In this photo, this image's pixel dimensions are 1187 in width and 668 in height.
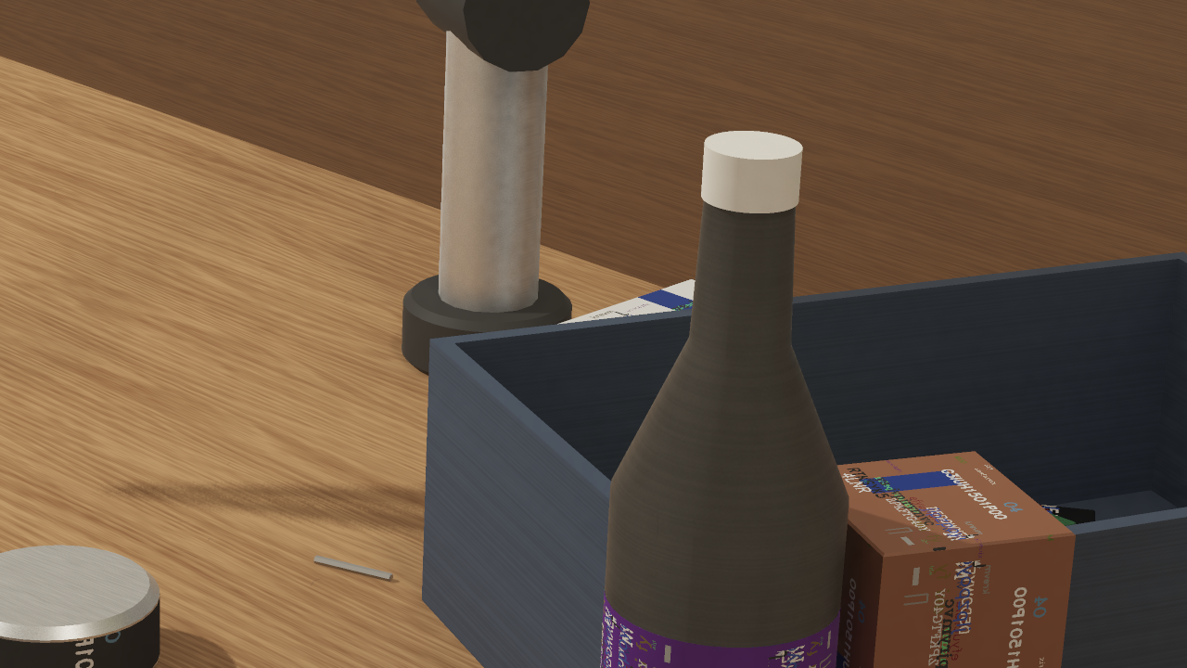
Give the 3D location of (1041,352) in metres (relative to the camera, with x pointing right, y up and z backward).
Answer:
(0.206, -0.008, -1.406)

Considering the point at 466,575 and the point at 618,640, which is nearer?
the point at 618,640

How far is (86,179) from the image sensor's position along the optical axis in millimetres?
1844

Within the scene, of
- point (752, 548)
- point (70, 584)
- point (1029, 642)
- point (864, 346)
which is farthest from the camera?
point (864, 346)

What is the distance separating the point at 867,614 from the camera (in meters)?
0.982

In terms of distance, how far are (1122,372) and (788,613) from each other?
0.520 metres

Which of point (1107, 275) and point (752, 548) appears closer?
point (752, 548)

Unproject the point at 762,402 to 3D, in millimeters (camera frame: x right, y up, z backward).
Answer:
(52, -21, -939)

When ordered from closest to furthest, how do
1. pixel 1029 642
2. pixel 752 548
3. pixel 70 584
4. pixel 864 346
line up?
pixel 752 548
pixel 1029 642
pixel 70 584
pixel 864 346

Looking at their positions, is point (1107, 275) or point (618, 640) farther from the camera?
point (1107, 275)

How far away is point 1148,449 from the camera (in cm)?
145.3

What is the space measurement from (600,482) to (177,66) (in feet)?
12.137

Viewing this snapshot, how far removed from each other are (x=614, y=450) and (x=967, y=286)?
0.597ft

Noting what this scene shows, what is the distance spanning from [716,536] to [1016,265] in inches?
124.12

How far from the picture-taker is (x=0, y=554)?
4.126 ft

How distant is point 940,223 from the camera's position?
165.25 inches

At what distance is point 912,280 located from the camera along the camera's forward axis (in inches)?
156.12

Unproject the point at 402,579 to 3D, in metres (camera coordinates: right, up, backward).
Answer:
(-0.084, -0.107, -1.336)

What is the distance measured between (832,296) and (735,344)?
0.417m

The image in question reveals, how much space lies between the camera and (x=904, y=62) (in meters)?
4.981

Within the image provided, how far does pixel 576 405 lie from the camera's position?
1308 mm

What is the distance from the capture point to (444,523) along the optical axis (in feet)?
4.209

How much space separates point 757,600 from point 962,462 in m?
0.129
